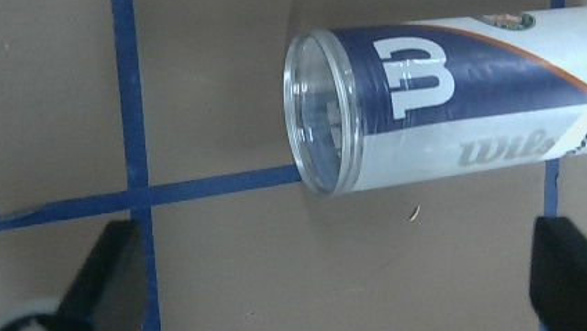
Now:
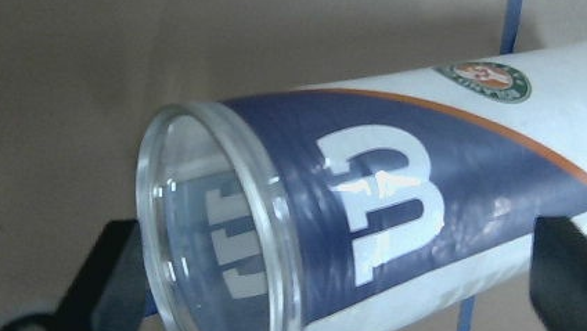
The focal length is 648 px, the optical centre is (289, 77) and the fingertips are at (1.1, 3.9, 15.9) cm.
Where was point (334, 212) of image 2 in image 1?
[380, 79]
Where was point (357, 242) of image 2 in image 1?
[394, 94]
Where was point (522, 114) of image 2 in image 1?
[522, 37]
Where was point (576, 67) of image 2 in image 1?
[583, 14]
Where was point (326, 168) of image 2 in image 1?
[376, 56]
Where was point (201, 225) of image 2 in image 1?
[322, 110]
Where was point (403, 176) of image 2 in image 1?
[426, 63]
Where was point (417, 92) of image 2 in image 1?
[447, 23]
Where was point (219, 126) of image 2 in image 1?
[322, 40]
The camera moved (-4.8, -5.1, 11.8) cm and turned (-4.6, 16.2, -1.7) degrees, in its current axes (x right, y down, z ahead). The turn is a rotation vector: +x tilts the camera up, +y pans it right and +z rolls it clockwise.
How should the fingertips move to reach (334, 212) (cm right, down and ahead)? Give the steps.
Match in image 1: (380, 79)
Lens distortion: small
With the camera's turn undone = (380, 79) rotated by (4.6, -16.2, 1.7) degrees = (196, 26)
Parallax in y = 26 - 212 = -186 px
Pixels from centre = 26 - 77 = -51 px
Depth = (focal length * move down - pixels from centre * move ahead) / parallax = (648 * (-5.1) - (-51) * 11.8) / (-186) = (-3304.8 - (-601.8)) / (-186) = -2703 / (-186) = 14.5 cm
Right of the camera = (x - centre x) * depth / focal length = (334 - 289) * 14.5 / 648 = 1.0 cm
Down from the camera = (y - centre y) * depth / focal length = (212 - 77) * 14.5 / 648 = 3.0 cm
From the fingertips = (right, down, depth) - fingertips = (1.0, 3.0, 14.5) - (1.1, 3.9, 15.9) = (-0.1, -0.9, -1.4) cm
Between the fingers? maybe
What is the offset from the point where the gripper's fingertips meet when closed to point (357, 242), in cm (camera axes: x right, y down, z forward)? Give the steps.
Match in image 1: (394, 94)
Lens distortion: small
With the camera's turn undone = (394, 94) rotated by (4.6, -16.2, 1.7) degrees = (210, 42)
Parallax in y = 42 - 242 = -200 px
Pixels from centre = 42 - 77 = -35 px
Depth = (focal length * move down - pixels from centre * move ahead) / parallax = (648 * (-5.1) - (-35) * 11.8) / (-200) = (-3304.8 - (-413)) / (-200) = -2891.8 / (-200) = 14.5 cm
Right of the camera = (x - centre x) * depth / focal length = (357 - 289) * 14.5 / 648 = 1.5 cm
Down from the camera = (y - centre y) * depth / focal length = (242 - 77) * 14.5 / 648 = 3.7 cm
From the fingertips = (right, down, depth) - fingertips = (1.5, 3.7, 14.5) - (1.1, 3.9, 15.9) = (0.4, -0.2, -1.4) cm
Between the fingers? yes
